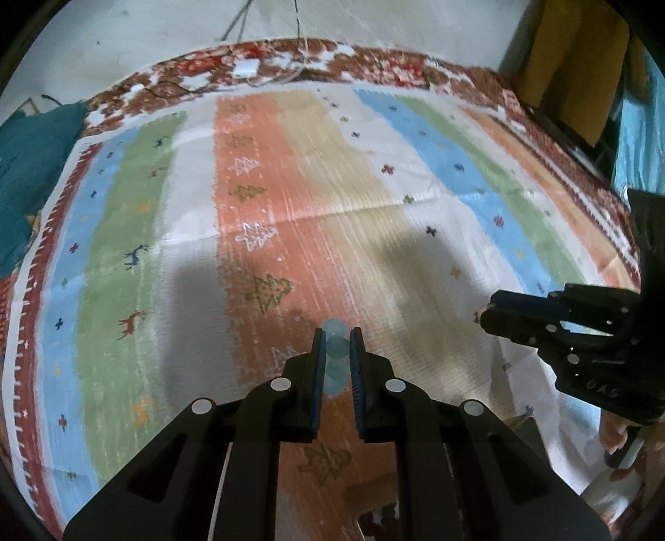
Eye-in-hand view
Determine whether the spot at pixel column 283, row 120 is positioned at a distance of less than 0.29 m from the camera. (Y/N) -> N.
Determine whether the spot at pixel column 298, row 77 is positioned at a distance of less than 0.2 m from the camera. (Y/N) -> N.
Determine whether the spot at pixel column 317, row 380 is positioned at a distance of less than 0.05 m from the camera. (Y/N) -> N.
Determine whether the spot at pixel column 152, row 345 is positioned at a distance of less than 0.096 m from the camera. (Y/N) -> N.
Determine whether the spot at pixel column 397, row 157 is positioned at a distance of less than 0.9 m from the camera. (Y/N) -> Y.
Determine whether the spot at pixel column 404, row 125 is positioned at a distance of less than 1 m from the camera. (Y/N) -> Y.
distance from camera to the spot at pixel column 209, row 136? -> Roughly 0.343 m from the viewpoint.
